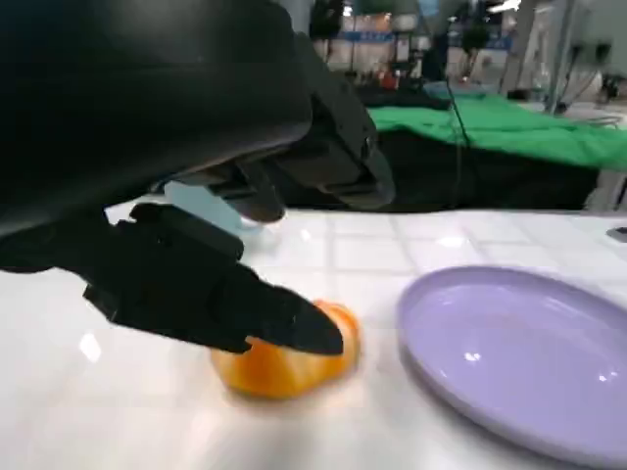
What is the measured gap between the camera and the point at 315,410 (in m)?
0.24

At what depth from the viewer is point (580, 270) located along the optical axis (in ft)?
1.37

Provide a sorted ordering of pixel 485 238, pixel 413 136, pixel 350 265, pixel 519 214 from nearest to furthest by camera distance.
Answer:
pixel 350 265
pixel 485 238
pixel 519 214
pixel 413 136

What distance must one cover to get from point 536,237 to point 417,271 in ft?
0.68

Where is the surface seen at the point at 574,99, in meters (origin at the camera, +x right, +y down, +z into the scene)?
(0.878, -0.474, 1.309)

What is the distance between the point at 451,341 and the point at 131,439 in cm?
22.4

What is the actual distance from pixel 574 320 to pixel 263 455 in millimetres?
269

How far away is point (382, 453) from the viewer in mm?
210

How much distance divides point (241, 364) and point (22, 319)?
20.2 centimetres

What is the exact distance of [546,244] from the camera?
0.48 meters

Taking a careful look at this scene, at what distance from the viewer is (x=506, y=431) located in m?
0.20

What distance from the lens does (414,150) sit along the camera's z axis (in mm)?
731

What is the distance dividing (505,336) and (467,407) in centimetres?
11.1

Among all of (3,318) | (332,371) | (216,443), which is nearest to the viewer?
(216,443)

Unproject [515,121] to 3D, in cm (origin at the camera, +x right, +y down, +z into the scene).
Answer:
(39.3, -23.0, 76.4)

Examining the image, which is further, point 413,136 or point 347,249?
point 413,136

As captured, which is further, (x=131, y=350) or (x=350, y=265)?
(x=350, y=265)

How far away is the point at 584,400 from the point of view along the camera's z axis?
0.24m

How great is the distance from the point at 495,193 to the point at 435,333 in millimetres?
535

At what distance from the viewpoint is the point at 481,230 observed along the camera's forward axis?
1.688 ft

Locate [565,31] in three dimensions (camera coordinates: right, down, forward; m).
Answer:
(0.762, -0.636, 1.177)

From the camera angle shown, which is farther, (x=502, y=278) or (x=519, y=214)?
(x=519, y=214)

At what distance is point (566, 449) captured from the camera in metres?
0.19
